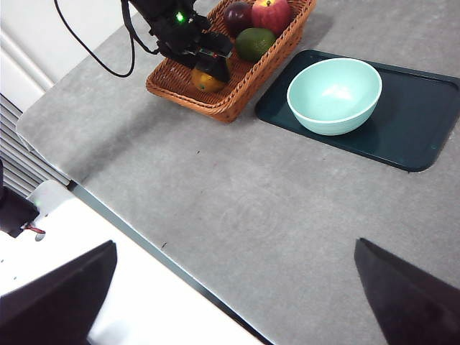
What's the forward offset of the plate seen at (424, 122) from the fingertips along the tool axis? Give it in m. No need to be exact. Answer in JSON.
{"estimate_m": 0.32}

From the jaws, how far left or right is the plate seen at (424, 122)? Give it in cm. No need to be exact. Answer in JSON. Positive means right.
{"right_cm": 25}

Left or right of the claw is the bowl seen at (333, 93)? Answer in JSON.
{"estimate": "right"}

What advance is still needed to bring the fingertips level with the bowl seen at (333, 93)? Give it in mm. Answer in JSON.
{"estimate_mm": 391}

